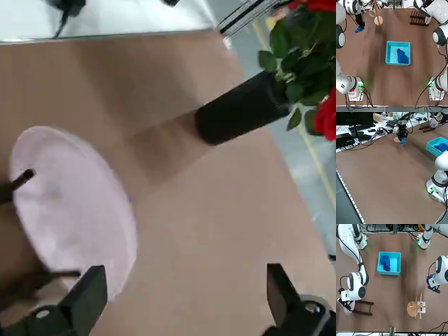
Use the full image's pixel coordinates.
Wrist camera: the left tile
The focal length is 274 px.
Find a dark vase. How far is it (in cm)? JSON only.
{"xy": [242, 108], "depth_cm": 52.4}
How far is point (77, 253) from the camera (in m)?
0.302
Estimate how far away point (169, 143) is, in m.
0.533
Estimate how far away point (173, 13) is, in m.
0.653
